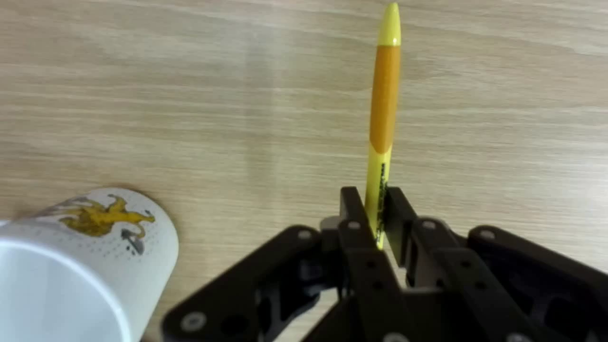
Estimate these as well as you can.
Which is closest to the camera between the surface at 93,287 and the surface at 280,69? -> The surface at 93,287.
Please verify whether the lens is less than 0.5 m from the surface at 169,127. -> Yes.
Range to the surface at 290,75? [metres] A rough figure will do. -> 0.20 m.
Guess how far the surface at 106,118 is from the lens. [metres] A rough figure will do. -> 0.21 m.
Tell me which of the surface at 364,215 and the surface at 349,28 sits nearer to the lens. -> The surface at 364,215.
